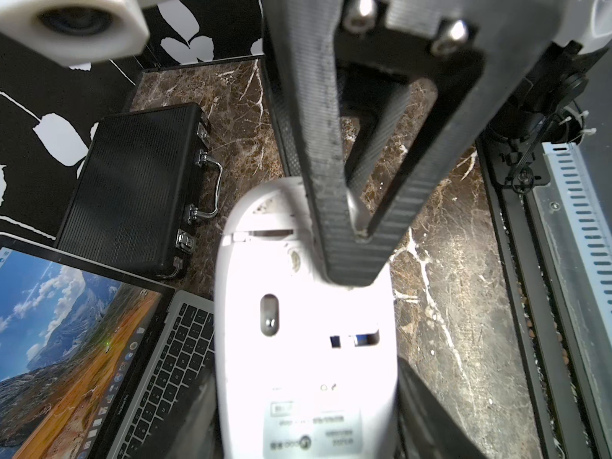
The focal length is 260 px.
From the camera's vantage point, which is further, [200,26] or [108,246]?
[200,26]

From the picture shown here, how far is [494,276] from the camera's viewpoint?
341mm

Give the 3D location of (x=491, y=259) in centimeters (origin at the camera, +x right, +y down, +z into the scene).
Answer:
(25.2, 3.7, 34.9)

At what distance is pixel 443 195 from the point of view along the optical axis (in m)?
0.39

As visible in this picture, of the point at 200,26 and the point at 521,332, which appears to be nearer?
the point at 521,332

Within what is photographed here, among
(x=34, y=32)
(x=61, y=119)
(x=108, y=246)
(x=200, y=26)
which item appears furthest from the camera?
(x=200, y=26)

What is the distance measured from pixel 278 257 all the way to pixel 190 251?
1.246ft

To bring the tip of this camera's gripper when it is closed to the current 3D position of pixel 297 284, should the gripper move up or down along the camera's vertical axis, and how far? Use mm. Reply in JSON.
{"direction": "up", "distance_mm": 32}

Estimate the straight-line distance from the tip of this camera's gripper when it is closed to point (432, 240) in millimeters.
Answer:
331

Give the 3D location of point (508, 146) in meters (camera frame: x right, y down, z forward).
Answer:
(0.308, -0.119, 0.388)

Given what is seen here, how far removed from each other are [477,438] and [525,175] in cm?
43.2

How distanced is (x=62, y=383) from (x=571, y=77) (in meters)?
0.66

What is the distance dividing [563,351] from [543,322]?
0.106 feet

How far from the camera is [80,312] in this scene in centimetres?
30.9

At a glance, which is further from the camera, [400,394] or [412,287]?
[412,287]

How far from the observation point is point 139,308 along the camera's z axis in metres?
0.36

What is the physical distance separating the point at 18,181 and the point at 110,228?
196 millimetres

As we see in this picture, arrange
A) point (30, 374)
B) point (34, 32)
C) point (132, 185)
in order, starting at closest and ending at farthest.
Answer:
point (34, 32) < point (30, 374) < point (132, 185)

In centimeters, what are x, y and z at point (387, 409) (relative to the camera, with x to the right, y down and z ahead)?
(2.4, 5.0, 7.7)

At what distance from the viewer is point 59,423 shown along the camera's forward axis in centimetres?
30.6

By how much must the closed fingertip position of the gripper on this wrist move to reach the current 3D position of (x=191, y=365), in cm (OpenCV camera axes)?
(-16.0, 12.9, 26.6)

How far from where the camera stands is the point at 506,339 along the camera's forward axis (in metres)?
0.32

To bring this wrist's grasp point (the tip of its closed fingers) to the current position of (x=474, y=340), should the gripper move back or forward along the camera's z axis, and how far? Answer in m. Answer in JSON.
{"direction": "forward", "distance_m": 0.225}

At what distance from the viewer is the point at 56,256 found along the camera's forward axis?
28.6cm

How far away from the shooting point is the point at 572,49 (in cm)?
25.1

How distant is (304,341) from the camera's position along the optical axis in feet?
0.25

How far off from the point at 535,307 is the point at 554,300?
0.081 ft
